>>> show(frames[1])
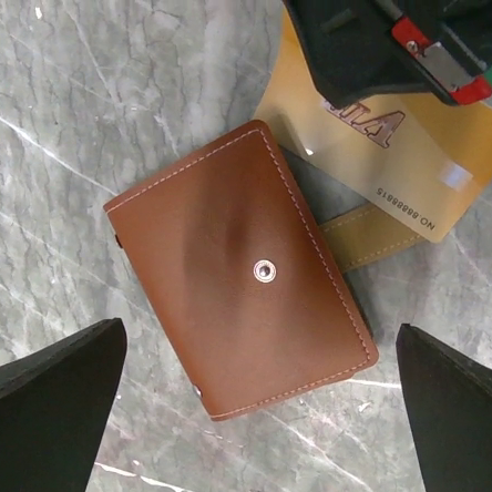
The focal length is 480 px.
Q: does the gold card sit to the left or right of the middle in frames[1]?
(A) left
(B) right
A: (B)
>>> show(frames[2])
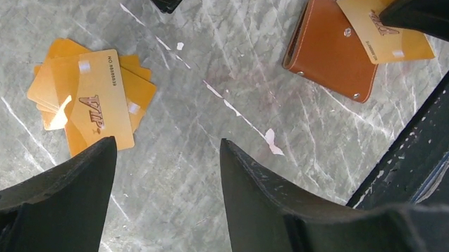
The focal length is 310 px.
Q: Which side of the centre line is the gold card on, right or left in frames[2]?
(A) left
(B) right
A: (A)
